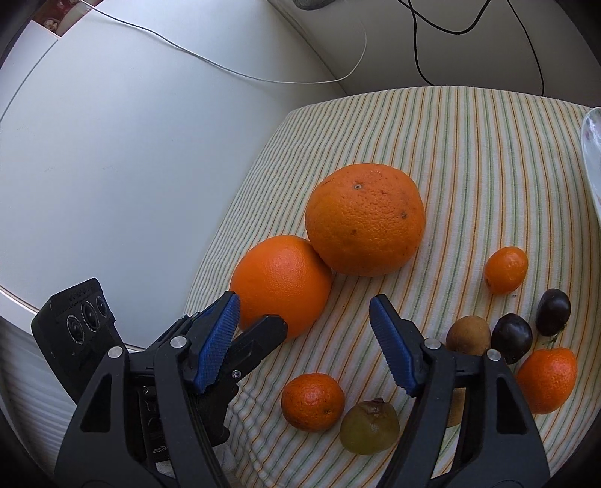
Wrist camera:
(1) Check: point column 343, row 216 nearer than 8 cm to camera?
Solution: No
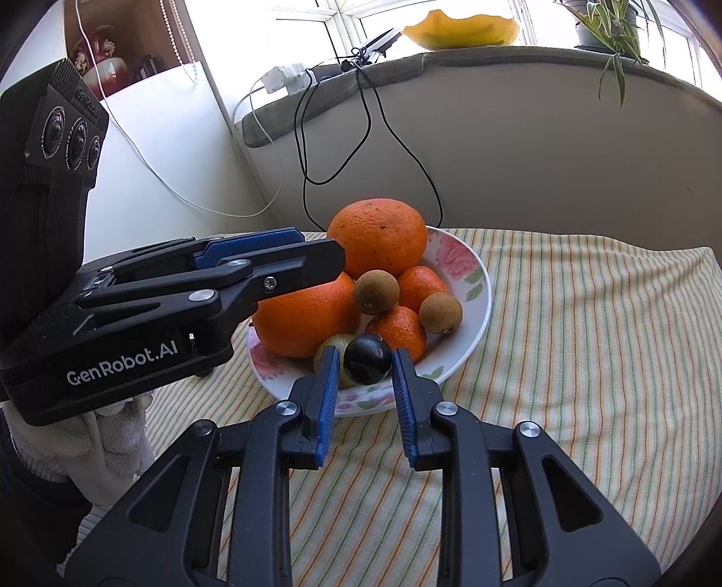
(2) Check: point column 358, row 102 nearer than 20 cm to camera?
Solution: No
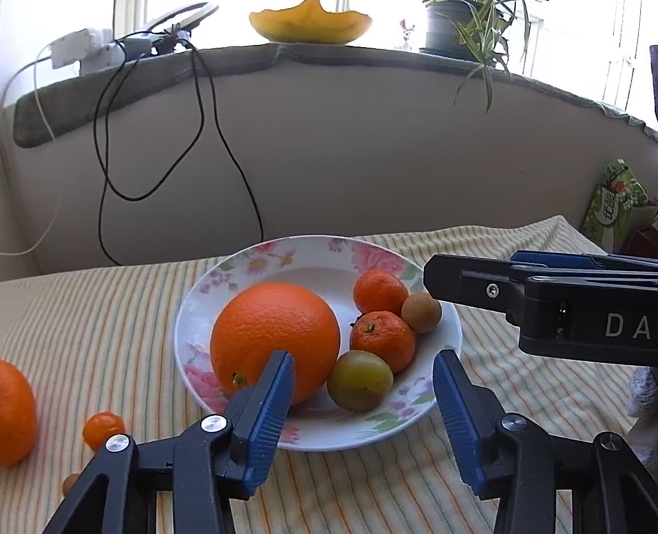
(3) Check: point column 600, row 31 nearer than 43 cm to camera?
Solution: No
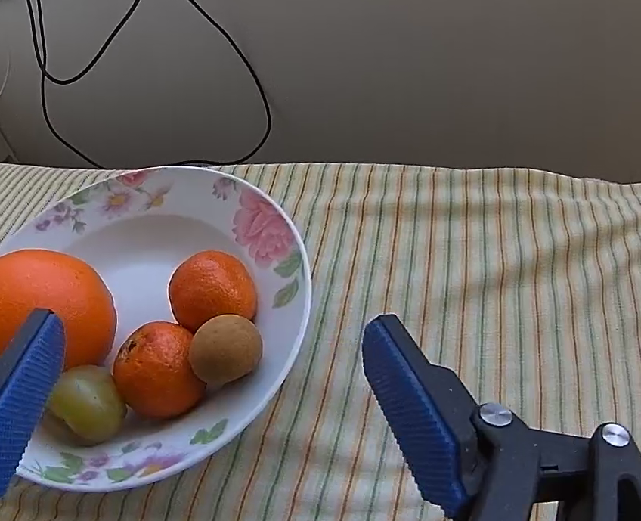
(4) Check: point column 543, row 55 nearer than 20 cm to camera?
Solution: No
